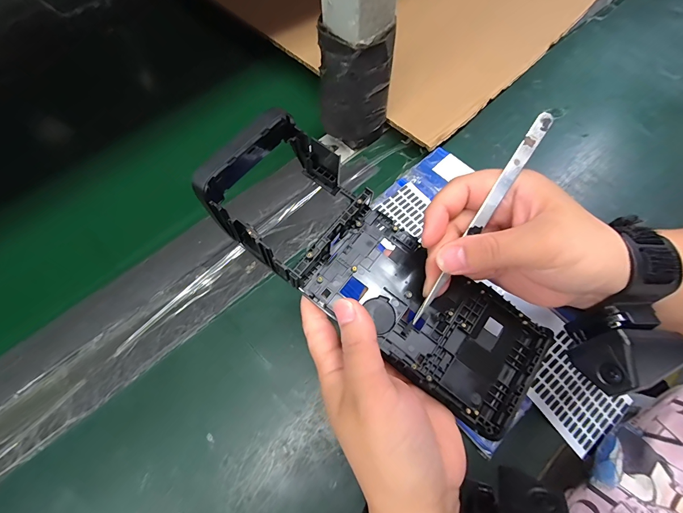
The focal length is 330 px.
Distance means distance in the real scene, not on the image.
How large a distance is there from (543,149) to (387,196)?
7.14 inches

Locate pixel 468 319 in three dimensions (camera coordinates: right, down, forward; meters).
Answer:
(0.079, 0.039, 0.205)

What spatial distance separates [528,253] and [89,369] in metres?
0.331

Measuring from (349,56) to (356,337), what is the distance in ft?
0.693

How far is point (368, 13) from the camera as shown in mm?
232

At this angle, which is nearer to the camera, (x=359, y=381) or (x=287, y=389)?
(x=359, y=381)

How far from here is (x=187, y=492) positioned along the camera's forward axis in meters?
0.237

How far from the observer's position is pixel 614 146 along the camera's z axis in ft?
1.182

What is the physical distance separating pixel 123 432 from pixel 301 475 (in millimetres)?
141

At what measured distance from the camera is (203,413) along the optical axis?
0.258m

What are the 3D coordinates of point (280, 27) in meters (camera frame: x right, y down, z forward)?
(-0.073, -0.274, 0.397)

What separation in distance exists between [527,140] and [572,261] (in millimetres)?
69

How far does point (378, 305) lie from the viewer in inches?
8.06

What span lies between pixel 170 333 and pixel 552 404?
0.309m

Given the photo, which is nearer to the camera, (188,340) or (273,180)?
(188,340)

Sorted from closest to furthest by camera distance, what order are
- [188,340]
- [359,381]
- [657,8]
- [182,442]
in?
[359,381], [182,442], [188,340], [657,8]

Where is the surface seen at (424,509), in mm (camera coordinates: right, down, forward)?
(36, 109, 143)

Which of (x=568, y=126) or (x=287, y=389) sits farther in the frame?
(x=568, y=126)

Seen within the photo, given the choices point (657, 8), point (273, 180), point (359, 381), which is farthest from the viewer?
point (657, 8)

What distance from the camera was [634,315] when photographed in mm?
188

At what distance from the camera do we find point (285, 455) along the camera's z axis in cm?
24.5

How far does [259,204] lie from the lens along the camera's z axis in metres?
0.333

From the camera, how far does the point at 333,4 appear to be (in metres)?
0.236
